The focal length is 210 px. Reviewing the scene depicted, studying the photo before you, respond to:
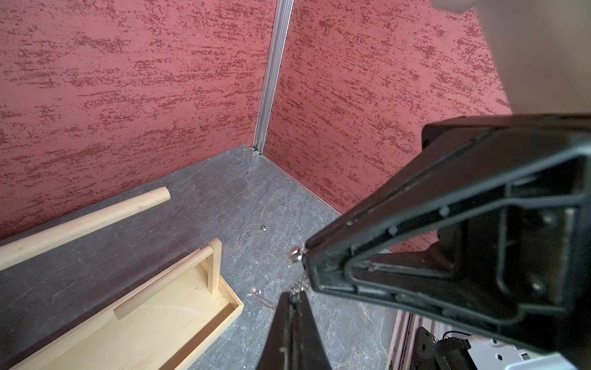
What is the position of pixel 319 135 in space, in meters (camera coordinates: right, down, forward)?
(0.090, -0.158, 0.722)

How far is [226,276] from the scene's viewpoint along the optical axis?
461 millimetres

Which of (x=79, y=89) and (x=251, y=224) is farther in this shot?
(x=251, y=224)

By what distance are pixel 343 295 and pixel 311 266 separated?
0.016 m

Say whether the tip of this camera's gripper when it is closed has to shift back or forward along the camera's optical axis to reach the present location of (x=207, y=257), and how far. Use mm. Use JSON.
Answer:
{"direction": "forward", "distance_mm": 239}

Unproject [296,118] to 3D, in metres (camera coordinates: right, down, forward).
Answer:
(0.014, -0.221, 0.750)

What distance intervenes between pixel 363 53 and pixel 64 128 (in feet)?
2.227

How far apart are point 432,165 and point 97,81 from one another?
54.7cm

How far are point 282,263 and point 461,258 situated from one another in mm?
478

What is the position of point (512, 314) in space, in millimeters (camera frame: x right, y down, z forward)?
(69, 38, 65)

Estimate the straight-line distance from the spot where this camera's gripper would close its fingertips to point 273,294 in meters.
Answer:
0.412

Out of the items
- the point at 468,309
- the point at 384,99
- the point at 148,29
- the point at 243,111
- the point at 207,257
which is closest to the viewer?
the point at 468,309

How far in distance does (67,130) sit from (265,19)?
538 millimetres

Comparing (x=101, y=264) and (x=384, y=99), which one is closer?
(x=101, y=264)

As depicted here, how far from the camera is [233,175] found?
69.7 centimetres

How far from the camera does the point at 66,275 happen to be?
1.243 feet

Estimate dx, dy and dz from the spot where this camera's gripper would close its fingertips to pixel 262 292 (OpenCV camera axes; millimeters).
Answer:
(-68, 174, 363)

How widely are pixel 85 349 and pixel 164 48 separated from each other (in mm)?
526

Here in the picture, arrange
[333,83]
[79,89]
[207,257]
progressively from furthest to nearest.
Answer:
[333,83] → [79,89] → [207,257]

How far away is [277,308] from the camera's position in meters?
0.083

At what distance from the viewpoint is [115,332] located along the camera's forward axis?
342mm

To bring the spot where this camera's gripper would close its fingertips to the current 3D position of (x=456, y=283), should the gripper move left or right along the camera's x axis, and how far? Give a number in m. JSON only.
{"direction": "right", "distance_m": 0.063}

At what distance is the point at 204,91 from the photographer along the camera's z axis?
575mm

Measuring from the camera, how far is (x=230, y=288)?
408mm

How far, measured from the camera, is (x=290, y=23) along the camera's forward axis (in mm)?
643

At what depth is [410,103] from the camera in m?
0.535
